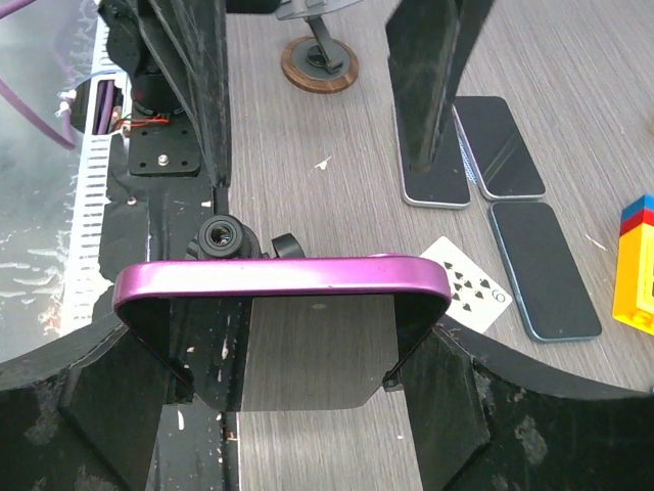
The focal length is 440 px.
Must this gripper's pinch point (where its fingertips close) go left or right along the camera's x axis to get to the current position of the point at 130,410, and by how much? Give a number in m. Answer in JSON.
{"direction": "left", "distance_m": 0.033}

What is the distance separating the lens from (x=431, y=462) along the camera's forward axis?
0.110 meters

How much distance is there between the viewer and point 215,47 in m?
0.139

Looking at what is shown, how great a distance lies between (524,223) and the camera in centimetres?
46.2

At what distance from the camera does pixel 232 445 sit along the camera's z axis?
333mm

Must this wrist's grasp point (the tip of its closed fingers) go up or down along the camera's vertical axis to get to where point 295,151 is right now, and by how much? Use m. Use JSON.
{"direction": "up", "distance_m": 0.117}

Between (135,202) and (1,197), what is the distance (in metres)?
0.124

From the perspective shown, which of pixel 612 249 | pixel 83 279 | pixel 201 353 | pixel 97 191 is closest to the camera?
pixel 201 353

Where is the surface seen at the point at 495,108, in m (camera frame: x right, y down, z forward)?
(0.196, -0.161, 0.533)

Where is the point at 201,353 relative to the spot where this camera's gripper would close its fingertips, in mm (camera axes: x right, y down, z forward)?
(-18, 10, -38)

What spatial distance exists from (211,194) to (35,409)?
0.380 metres

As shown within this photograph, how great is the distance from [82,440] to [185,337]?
0.098 ft

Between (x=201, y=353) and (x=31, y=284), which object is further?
(x=31, y=284)

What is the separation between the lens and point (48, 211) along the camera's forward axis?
15.34 inches

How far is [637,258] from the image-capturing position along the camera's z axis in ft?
1.431

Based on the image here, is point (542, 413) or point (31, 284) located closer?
point (542, 413)

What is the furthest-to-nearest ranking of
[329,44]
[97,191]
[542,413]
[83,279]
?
1. [329,44]
2. [97,191]
3. [83,279]
4. [542,413]

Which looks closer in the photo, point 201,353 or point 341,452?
point 201,353

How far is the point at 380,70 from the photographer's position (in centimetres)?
54.7

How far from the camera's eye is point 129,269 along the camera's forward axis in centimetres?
8.3

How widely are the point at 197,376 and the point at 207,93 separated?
91 mm

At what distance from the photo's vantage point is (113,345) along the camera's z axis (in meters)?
0.092

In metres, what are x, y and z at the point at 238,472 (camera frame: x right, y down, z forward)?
(-0.067, 0.169, 0.325)

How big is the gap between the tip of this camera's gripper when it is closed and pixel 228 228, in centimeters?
4.1

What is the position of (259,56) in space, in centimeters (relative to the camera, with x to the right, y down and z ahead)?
(-8.3, -22.8, 52.8)

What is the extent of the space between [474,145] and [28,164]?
464mm

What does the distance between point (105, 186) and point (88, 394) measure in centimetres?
38.1
